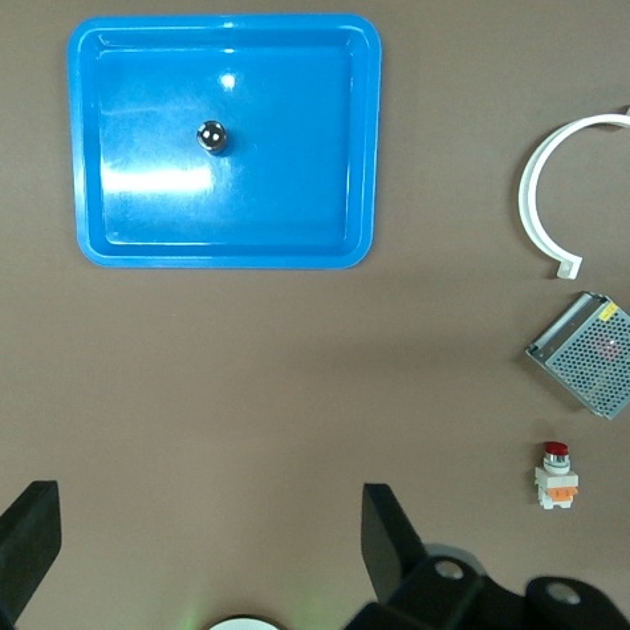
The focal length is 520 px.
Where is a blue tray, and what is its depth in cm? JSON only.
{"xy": [281, 198], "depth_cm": 59.4}
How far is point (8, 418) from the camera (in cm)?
65.8
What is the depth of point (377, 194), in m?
0.590
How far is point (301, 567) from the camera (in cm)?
68.9
